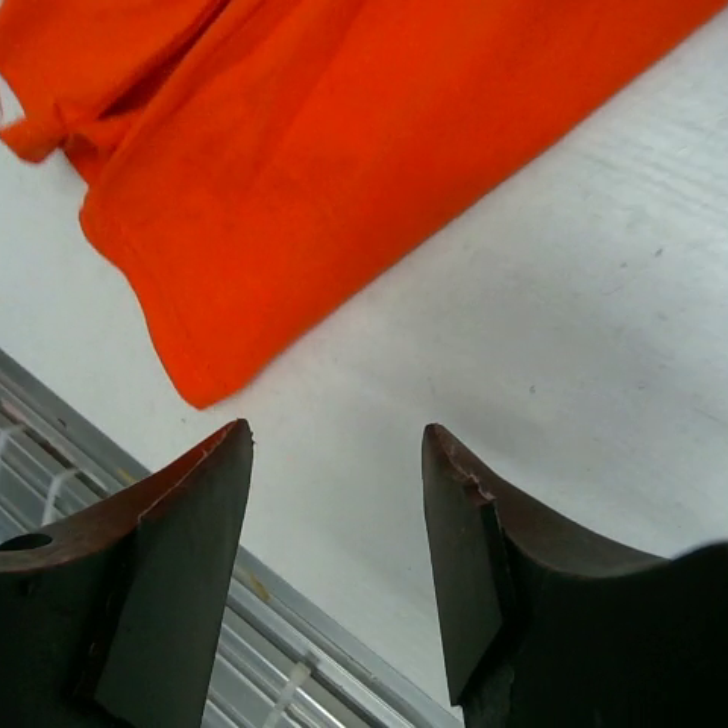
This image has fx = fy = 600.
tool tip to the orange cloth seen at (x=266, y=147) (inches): 5.3
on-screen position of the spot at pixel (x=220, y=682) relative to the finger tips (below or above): below
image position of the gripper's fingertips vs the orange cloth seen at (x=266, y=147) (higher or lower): lower
